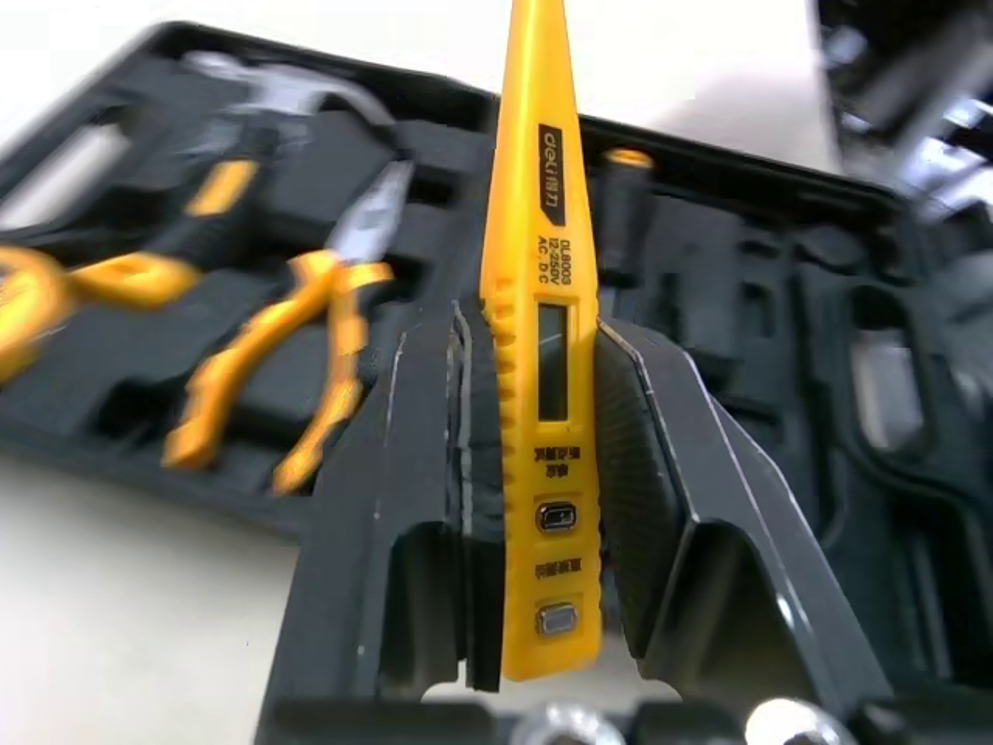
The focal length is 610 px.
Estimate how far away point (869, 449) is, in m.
0.214
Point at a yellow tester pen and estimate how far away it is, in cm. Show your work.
Position in the image: (539, 259)
Endpoints: (494, 340), (594, 338)
Size in the image = sqrt((594 - 494)**2 + (340 - 338)**2) = 100 px
Actual size ~ 1.5 cm
Depth = focal length * actual size / size in the image = 610 * 1.5 / 100 = 9.2 cm
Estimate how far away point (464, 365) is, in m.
0.078
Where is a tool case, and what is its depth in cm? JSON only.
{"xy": [778, 264], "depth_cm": 27.4}
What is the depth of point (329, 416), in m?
0.193
